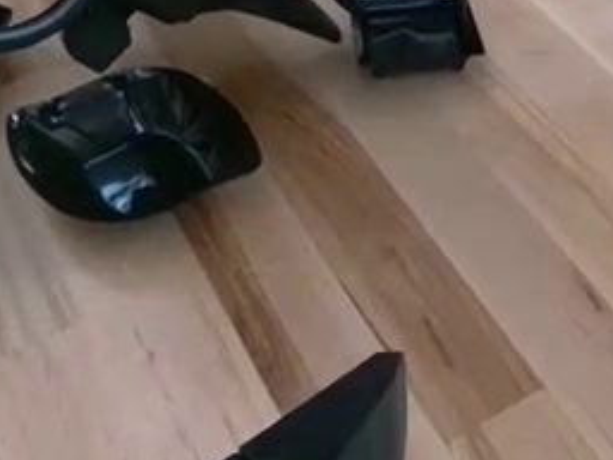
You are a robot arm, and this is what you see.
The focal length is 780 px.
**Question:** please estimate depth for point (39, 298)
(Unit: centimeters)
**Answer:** 33.4 centimeters.

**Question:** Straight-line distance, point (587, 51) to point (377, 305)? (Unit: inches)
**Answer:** 7.5 inches.

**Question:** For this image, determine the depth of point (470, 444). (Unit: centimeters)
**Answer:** 26.6 centimeters.

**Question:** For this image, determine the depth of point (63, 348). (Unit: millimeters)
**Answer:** 316 millimeters.

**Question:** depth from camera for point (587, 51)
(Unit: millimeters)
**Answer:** 390 millimeters.

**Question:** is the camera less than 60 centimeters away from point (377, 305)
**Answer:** Yes.

